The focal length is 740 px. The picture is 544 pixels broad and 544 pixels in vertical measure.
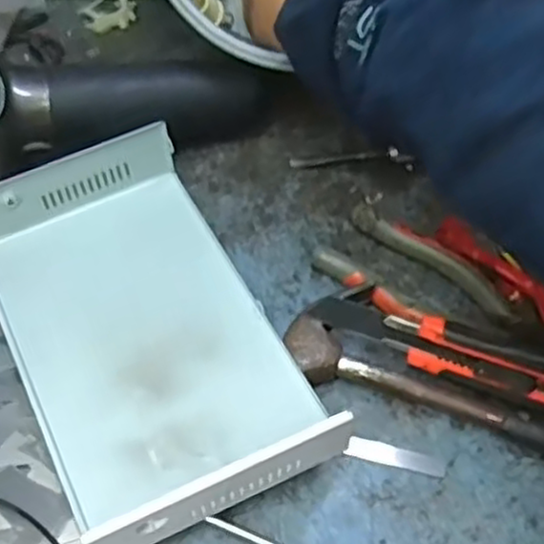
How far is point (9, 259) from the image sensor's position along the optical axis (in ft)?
1.47

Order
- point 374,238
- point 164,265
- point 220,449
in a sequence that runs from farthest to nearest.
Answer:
point 374,238 → point 164,265 → point 220,449

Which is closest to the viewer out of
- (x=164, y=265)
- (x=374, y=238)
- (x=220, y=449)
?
(x=220, y=449)

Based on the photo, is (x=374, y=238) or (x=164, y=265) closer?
(x=164, y=265)

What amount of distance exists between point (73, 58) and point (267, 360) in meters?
0.33

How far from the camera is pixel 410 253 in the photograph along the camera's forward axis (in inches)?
18.95

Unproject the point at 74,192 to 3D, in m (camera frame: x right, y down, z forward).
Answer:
(-0.125, -0.049, 0.468)

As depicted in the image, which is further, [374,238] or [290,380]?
[374,238]

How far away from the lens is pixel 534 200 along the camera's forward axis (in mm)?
334

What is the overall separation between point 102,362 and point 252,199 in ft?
0.54

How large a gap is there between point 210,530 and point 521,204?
0.700ft

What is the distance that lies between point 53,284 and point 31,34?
253mm

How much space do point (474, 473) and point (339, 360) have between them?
0.09 metres

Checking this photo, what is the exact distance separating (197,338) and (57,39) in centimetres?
31.1

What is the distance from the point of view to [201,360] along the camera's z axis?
40.4cm

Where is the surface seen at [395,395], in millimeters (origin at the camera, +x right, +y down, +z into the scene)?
(68, 70, 414)

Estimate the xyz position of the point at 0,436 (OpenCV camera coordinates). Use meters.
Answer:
(-0.147, 0.089, 0.386)

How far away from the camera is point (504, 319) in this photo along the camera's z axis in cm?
45.0

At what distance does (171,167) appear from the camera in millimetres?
482

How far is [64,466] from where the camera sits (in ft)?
1.21

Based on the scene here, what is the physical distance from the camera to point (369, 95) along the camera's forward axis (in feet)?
1.31

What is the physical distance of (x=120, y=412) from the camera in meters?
0.39

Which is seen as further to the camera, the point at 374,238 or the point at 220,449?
the point at 374,238
